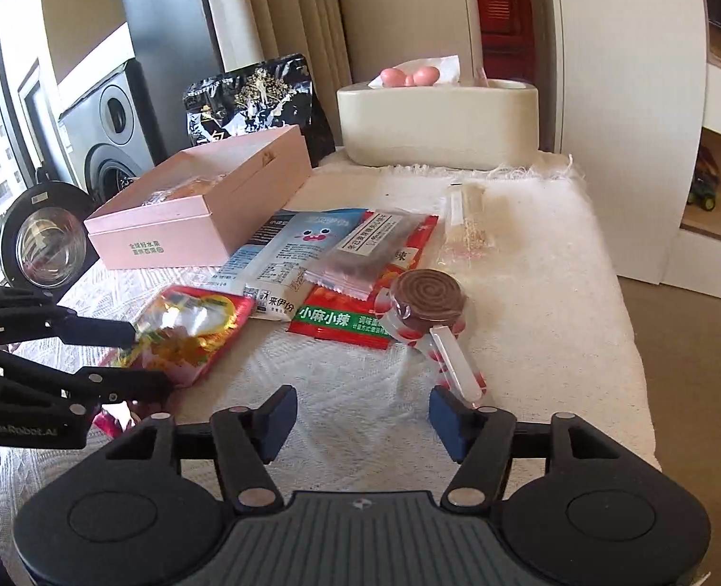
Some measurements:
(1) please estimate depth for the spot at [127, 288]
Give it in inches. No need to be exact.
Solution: 11in.
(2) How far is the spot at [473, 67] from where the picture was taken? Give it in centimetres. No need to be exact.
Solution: 68cm.
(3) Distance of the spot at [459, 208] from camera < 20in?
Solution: Yes.
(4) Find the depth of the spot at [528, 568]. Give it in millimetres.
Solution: 36mm.
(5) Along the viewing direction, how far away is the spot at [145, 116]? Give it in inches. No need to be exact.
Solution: 28in.
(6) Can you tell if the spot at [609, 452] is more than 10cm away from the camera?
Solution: No.
